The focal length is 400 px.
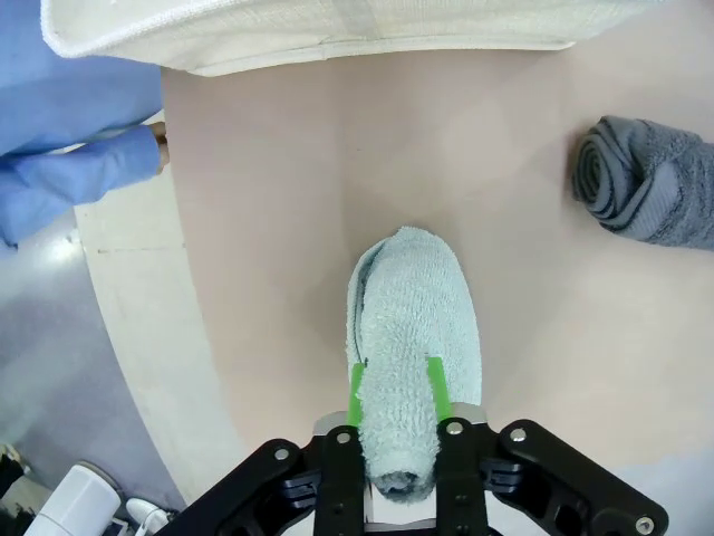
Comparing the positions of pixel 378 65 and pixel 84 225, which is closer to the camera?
pixel 378 65

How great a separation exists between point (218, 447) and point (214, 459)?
103mm

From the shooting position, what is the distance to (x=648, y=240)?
201 mm

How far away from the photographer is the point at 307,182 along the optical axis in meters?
0.277

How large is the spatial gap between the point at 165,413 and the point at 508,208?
1787 millimetres

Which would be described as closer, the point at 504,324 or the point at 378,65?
the point at 378,65

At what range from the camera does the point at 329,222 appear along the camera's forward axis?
0.286 meters

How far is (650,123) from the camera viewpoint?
18.5cm

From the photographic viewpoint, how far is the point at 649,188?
0.572 ft

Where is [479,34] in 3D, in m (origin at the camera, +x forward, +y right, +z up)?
(0.194, 0.071, 0.134)

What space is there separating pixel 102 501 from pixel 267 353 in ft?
8.263

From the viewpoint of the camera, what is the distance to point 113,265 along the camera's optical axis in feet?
4.427

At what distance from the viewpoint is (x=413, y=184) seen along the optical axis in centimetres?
26.9

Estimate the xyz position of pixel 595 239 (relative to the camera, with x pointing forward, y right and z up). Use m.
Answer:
(0.266, 0.181, 0.024)

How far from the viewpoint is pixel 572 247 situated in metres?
0.271

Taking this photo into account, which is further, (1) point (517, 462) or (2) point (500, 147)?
(2) point (500, 147)

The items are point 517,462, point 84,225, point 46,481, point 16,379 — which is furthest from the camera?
point 46,481

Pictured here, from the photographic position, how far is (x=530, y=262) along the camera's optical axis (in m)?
0.280

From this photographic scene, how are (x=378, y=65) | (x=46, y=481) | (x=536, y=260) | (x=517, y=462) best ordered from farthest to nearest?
(x=46, y=481)
(x=536, y=260)
(x=378, y=65)
(x=517, y=462)

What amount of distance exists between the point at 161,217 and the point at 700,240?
138.2cm

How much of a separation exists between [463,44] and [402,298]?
17.3 cm

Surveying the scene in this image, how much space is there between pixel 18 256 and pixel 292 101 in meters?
1.978

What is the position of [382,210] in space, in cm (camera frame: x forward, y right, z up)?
(27.8, 1.9, 4.3)
